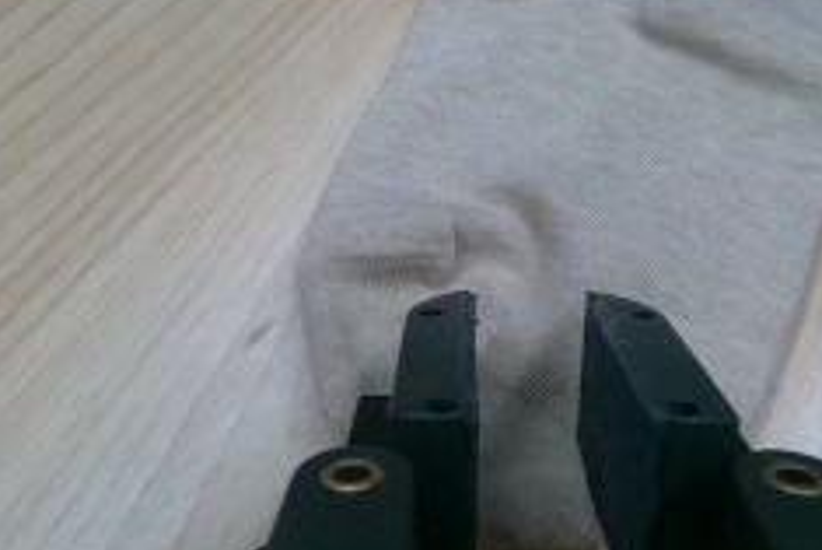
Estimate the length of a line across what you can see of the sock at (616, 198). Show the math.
Actual size ≈ 7.5 cm
Endpoints: (370, 116), (808, 262)
Size in the image = sqrt((808 - 370)^2 + (262 - 116)^2) = 462 px
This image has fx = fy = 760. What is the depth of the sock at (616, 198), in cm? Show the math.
Depth = focal length * actual size / size in the image = 760 * 7.5 / 462 = 12.3 cm
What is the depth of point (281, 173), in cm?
13.3
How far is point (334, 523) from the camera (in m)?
0.062
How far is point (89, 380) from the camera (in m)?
0.115
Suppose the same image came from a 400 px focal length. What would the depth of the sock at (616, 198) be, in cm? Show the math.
Depth = focal length * actual size / size in the image = 400 * 7.5 / 462 = 6.5 cm
